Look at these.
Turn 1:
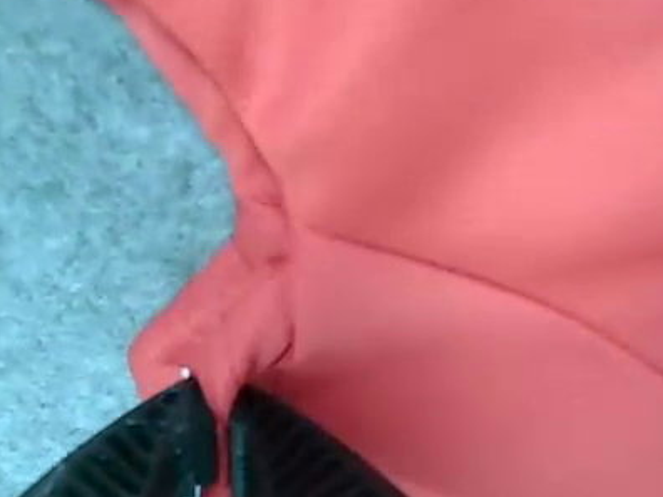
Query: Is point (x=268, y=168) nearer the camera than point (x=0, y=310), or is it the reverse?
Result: Point (x=268, y=168), I think.
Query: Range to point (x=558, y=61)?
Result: It's 10.0 cm away.
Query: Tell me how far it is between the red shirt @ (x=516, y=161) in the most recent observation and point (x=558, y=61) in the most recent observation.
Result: Roughly 1.4 cm in a straight line.
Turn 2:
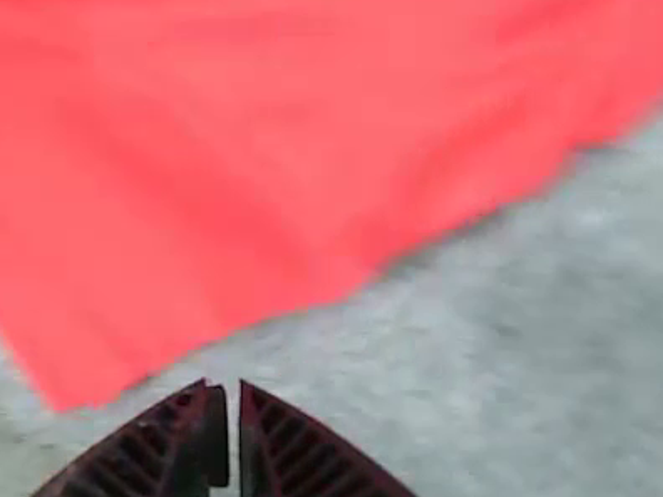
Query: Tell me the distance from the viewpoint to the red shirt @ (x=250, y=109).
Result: It's 20.3 cm away.
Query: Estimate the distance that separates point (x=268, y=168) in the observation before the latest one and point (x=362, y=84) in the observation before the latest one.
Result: About 1.8 cm.
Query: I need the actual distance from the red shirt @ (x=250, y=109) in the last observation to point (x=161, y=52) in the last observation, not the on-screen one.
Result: Roughly 2.7 cm in a straight line.
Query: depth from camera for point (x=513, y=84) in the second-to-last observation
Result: Around 10.1 cm.
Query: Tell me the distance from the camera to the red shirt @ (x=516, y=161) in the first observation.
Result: I'd estimate 10.6 cm.
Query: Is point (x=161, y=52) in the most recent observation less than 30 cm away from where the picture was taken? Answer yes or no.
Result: yes
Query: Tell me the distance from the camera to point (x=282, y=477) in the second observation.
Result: Around 10.6 cm.
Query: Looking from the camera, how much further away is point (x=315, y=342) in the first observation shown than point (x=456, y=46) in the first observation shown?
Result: 2.6 cm.
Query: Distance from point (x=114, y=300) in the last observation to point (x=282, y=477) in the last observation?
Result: It comes to 13.0 cm.
